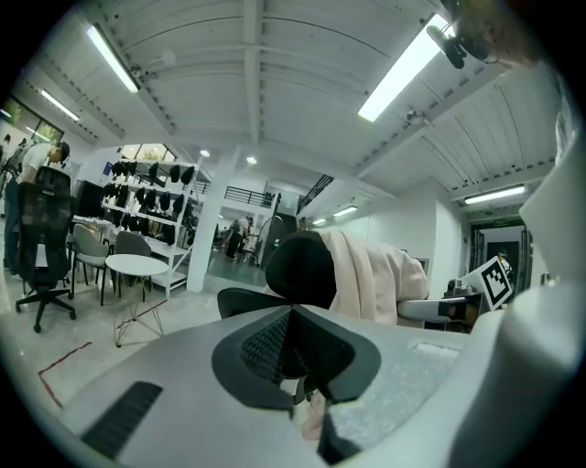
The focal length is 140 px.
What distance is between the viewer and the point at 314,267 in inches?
10.37

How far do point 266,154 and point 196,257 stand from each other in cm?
220.2

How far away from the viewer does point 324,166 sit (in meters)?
2.472

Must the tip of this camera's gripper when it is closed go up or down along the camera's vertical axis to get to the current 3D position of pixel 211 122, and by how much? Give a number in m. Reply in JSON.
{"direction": "up", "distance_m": 2.117}

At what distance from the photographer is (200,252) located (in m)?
1.979

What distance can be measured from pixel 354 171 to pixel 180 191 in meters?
3.046

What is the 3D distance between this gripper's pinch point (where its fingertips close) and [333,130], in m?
2.455

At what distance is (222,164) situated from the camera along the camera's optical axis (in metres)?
2.120

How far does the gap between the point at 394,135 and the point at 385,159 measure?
401 millimetres

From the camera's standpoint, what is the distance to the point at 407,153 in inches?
66.03

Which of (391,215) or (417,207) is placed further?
(391,215)

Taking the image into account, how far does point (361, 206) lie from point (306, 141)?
293.7cm

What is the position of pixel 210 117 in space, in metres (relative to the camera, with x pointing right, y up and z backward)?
(-1.427, 2.073, -1.782)

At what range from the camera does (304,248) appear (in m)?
0.263

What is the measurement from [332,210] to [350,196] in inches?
37.91

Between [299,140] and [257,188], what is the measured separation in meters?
4.048

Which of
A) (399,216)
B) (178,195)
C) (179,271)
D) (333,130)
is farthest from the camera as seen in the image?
(399,216)

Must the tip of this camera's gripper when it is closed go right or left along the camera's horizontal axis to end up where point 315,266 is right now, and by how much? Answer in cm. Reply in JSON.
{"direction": "right", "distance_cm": 3.8}

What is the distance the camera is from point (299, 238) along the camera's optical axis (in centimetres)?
26.5

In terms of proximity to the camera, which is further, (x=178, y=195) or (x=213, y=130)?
(x=213, y=130)

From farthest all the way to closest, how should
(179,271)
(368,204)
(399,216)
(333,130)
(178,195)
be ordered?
1. (368,204)
2. (399,216)
3. (179,271)
4. (333,130)
5. (178,195)

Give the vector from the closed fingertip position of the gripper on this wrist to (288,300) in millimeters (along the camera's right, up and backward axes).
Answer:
(-14, -83, -164)

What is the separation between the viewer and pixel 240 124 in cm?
197.4

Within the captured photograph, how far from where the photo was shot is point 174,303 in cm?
140.6

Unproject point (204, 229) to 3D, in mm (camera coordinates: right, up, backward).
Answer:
(-1386, 85, -2004)

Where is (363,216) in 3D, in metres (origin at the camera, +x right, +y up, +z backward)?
(2.228, 0.594, -4.023)
